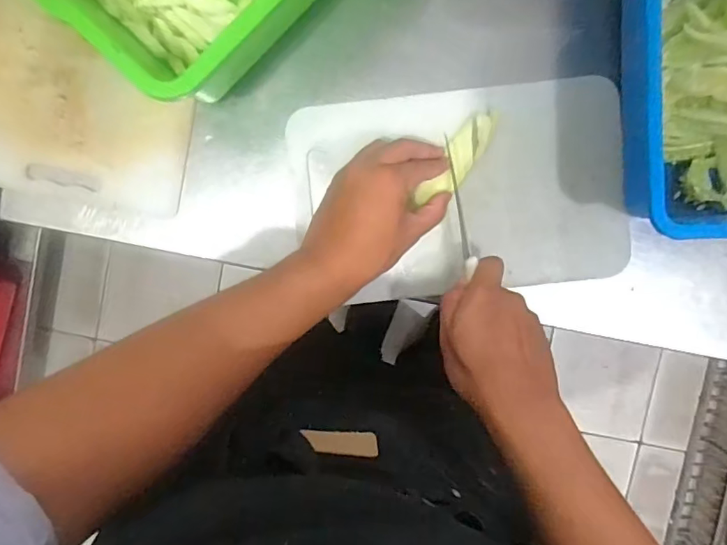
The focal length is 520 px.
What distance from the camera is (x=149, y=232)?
51.5cm

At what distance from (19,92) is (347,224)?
13.91 inches

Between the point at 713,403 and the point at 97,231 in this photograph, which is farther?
the point at 713,403

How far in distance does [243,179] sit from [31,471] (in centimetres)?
31.8

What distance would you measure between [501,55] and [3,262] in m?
1.16

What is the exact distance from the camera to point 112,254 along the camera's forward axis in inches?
53.77

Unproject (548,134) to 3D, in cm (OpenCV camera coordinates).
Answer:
(18.1, -13.5, 50.6)

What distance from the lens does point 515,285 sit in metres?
0.52

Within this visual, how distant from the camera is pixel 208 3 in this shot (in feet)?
1.56

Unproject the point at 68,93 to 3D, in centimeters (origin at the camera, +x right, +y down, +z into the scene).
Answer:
(-28.4, -17.2, 49.6)

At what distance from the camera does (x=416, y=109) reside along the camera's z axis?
508mm

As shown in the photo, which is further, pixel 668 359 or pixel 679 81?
pixel 668 359

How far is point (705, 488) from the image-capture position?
1.49 metres

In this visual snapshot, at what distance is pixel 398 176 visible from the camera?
0.43m

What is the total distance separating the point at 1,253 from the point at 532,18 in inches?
46.75

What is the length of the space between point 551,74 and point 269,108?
10.91 inches

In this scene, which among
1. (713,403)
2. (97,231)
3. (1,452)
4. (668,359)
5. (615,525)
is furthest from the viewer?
(713,403)

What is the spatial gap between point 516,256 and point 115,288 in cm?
118.7

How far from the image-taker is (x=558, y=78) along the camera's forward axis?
1.640 ft

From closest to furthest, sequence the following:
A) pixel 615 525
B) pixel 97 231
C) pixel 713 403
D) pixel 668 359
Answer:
pixel 615 525
pixel 97 231
pixel 668 359
pixel 713 403

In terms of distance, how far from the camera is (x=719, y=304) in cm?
51.6

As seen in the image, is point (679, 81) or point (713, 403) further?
point (713, 403)

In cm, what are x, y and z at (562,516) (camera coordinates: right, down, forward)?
(13.1, 16.0, 33.9)
